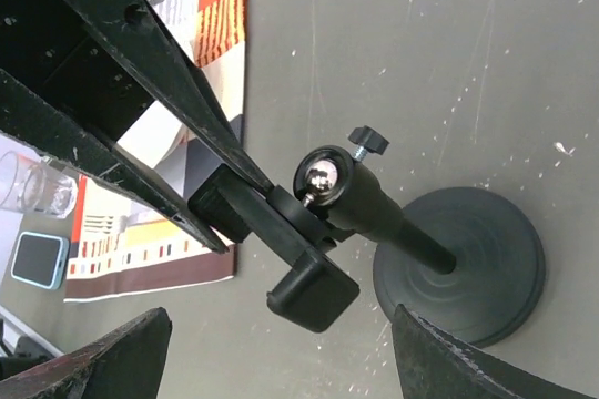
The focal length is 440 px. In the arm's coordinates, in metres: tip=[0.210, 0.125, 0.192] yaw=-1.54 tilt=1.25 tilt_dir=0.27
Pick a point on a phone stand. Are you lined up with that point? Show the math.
Phone stand: at (458, 266)
Spot straight below the gripper: (280, 316)
Offset right in the picture ≈ 0.021 m
Offset up in the picture ≈ 0.054 m
Picture right, in the arm's axes = (cos(yaw), sin(yaw)) = (cos(-1.54), sin(-1.54)) = (0.031, -1.000)
Picture up, in the arm's axes = (-sin(yaw), cos(yaw)) = (1.000, 0.031)
Move = offset right × picture right + offset up × picture up = 0.021 × (0.031, -1.000) + 0.054 × (1.000, 0.031) = (0.055, -0.019) m
Target = tip + move = (0.210, 0.125) + (0.055, -0.019) = (0.265, 0.106) m
Distance to move = √(0.055² + (-0.019)²) = 0.058 m
Lined up (within 0.02 m)? 0.058 ≥ 0.02, so no
